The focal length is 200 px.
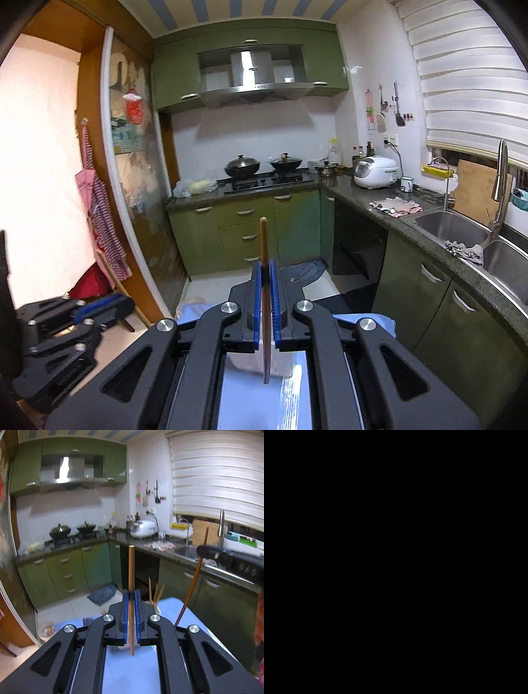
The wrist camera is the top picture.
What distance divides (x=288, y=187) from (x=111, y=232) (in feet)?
4.33

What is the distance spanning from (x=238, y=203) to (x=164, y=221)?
63.5 centimetres

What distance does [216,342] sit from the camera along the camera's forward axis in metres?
0.06

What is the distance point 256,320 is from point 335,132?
231.7 cm

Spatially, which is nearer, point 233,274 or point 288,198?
point 288,198

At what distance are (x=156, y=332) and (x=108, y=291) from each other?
61.98 inches

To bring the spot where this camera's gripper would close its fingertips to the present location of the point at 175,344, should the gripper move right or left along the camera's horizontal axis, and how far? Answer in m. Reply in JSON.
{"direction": "left", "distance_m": 0.034}

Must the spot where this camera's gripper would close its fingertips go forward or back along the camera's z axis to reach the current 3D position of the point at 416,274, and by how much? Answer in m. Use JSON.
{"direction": "forward", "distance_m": 0.480}

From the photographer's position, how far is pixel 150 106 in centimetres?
134.4

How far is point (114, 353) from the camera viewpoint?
0.97 metres

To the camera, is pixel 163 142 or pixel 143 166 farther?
pixel 163 142

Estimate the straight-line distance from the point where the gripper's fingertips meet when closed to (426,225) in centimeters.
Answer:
91.2

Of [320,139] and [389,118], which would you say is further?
[320,139]

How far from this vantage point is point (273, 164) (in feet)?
5.86

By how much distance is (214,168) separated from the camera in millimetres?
2011

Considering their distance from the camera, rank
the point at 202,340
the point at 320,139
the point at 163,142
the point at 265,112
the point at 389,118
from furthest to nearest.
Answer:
the point at 320,139 > the point at 265,112 > the point at 163,142 > the point at 389,118 > the point at 202,340

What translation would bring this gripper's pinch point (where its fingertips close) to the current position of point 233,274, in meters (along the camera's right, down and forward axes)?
(-0.272, 0.496, 1.751)

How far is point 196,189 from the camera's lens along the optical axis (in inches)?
68.75

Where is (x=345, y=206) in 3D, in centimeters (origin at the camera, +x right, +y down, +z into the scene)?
(52.3, -7.9, 121.2)

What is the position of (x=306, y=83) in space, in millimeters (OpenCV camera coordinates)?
(362, -1104, 1373)

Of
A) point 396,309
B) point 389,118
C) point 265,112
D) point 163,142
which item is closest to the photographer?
point 396,309

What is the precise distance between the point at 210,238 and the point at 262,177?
73.3cm

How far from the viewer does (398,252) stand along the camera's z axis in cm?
72.6

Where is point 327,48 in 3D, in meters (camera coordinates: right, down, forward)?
(0.605, -1.578, 1.326)

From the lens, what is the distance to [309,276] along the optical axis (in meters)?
1.74

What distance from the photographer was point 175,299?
1.43 m

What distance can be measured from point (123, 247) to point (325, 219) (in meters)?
1.51
